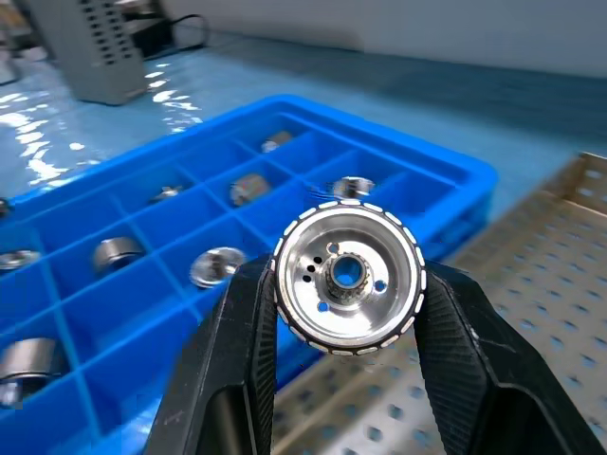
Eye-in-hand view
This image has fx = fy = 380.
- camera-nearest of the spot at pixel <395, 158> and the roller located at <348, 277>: the roller located at <348, 277>
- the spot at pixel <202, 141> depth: 32.1 centimetres
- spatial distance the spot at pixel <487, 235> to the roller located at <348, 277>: 16.4 centimetres
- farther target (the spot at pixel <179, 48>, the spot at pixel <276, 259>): the spot at pixel <179, 48>
